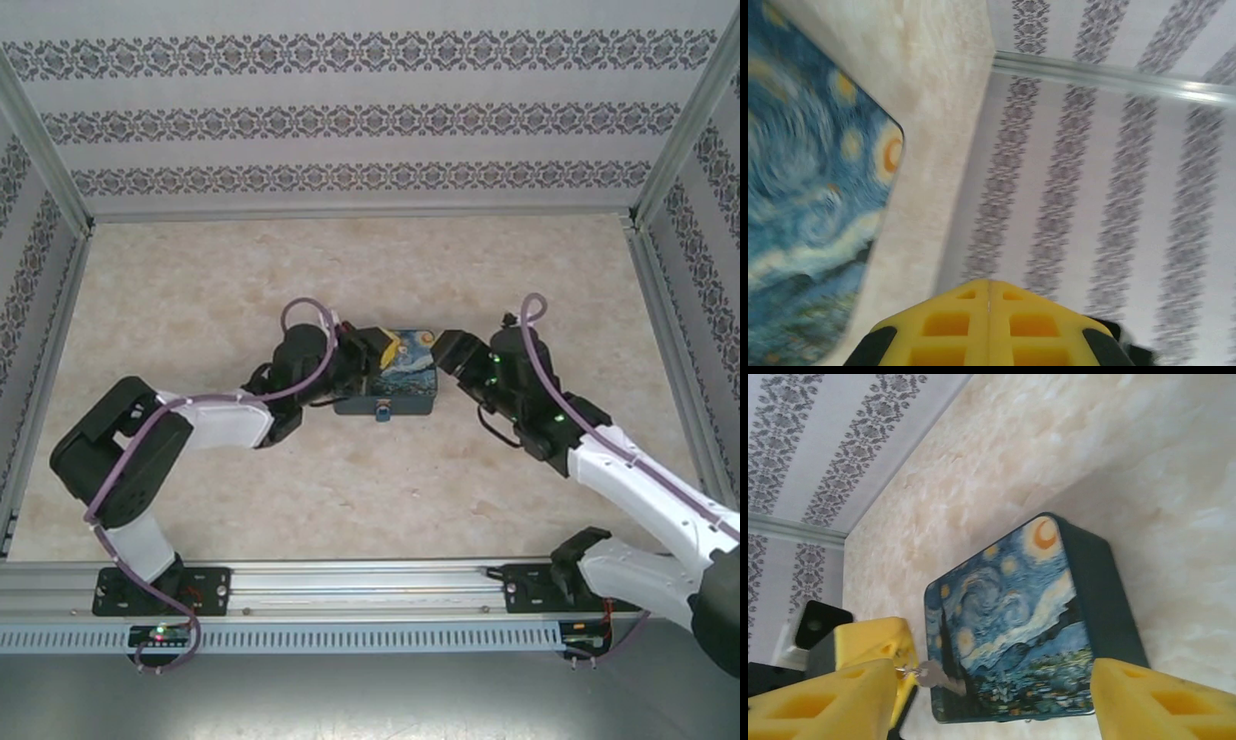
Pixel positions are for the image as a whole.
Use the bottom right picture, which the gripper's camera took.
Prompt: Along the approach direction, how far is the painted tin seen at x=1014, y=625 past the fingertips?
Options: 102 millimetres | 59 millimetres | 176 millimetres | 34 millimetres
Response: 102 millimetres

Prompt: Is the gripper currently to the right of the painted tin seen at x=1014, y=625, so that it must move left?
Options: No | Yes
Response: No

